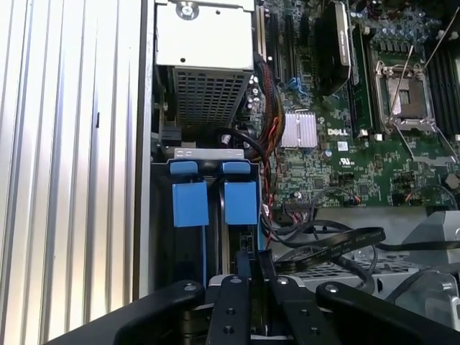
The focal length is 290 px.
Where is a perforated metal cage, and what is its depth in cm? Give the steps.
Location: (210, 93)
Opposite edges: (177, 97), (240, 100)
Span in the image = sqrt((240 - 177)**2 + (100 - 97)**2) = 63 px
Actual span ~ 5.0 cm
Depth = focal length * actual span / span in the image = 290 * 5.0 / 63 = 23.0 cm
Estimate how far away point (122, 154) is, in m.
0.33
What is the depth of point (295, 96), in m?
0.34
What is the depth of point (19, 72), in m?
0.32
